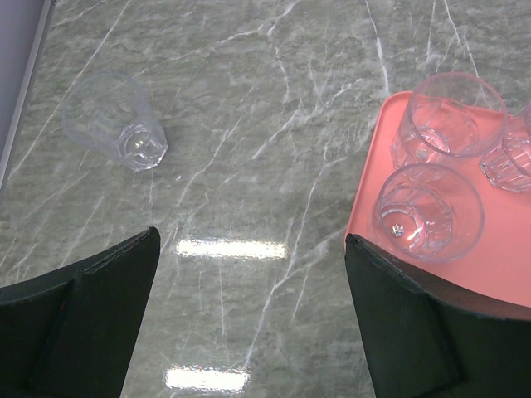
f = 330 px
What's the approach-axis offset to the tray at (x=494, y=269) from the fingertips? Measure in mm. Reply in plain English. The tray at (x=494, y=269) lies ahead of the gripper tips, along the gripper axis, by 76 millimeters.
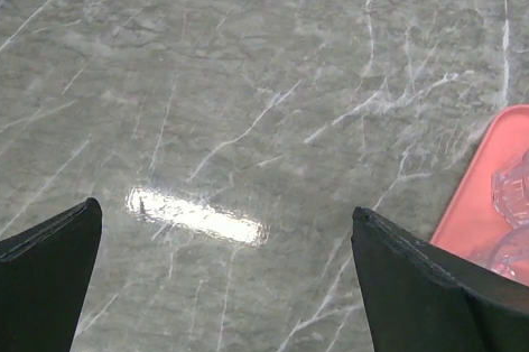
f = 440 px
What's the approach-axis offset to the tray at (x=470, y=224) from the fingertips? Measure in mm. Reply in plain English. The tray at (x=470, y=224) lies ahead of the gripper tips, along the gripper axis, by 108 millimeters.
